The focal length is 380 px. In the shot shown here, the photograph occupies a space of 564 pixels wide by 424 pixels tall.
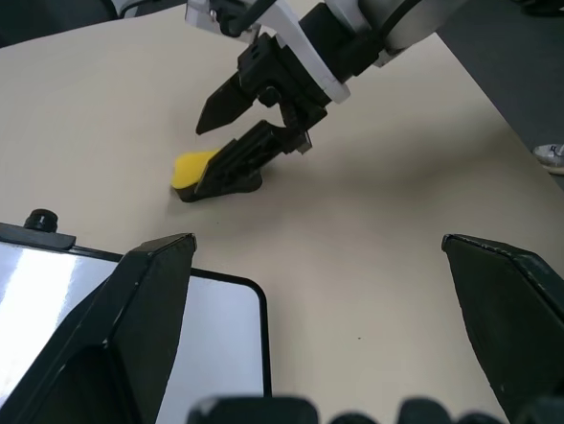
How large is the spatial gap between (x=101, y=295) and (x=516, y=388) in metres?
0.081

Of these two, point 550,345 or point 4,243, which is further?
point 4,243

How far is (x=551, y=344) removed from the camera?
0.063 m

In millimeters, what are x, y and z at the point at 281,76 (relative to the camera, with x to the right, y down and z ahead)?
(-1, -85, 237)

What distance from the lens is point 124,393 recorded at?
6.3 cm

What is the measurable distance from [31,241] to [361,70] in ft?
0.681

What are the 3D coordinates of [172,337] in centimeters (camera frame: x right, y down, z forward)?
(-2.5, 2.8, 8.5)

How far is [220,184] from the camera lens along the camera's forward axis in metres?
0.284

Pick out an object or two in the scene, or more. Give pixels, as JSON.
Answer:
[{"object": "eraser", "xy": [191, 167]}]

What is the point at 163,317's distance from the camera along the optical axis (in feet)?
0.259

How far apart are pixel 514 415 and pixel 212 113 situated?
253 mm

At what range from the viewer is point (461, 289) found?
9.5cm

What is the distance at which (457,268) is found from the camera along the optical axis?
9.7 cm

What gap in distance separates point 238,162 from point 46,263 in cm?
13.6

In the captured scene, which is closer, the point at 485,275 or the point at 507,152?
the point at 485,275

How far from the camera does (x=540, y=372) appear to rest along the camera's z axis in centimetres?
6.6

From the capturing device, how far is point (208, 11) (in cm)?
21.4
